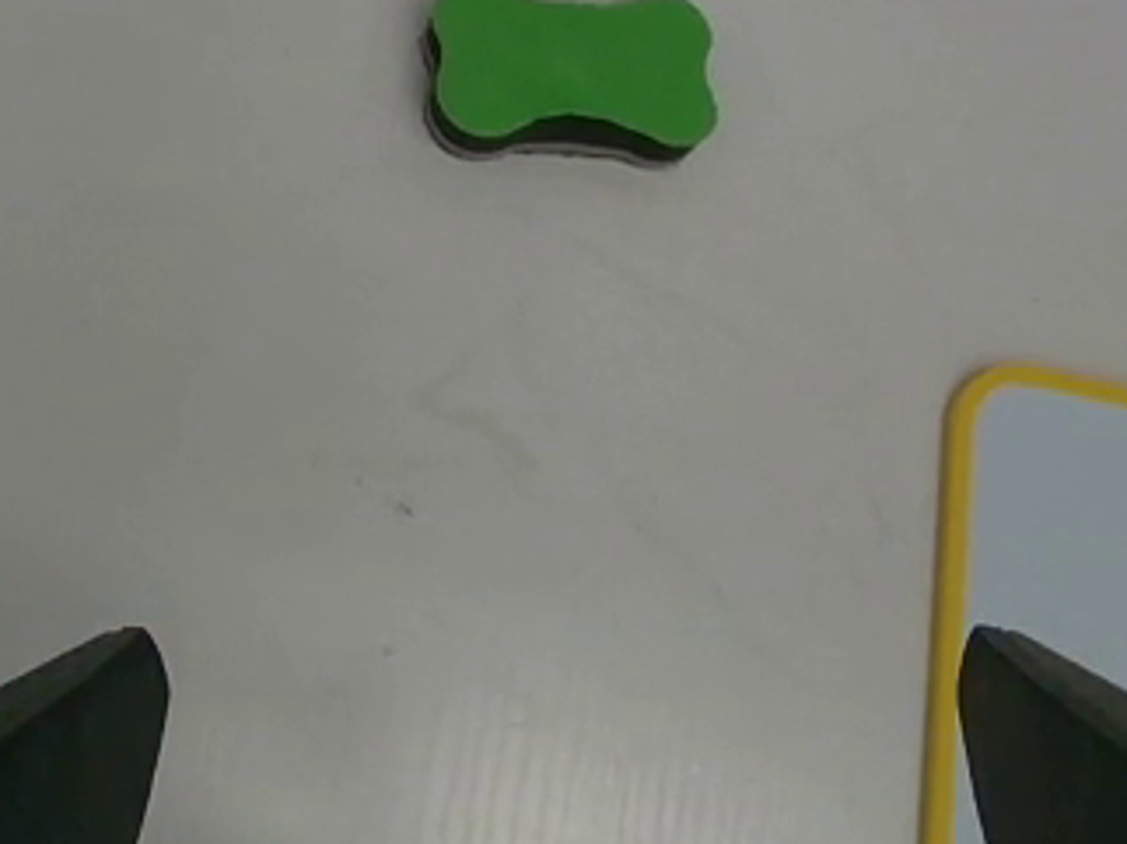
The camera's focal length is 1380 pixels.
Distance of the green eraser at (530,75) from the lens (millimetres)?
Looks like 333 millimetres.

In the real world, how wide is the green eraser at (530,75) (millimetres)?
It measures about 35 millimetres.

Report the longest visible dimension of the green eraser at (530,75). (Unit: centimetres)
Around 6.9 centimetres long.

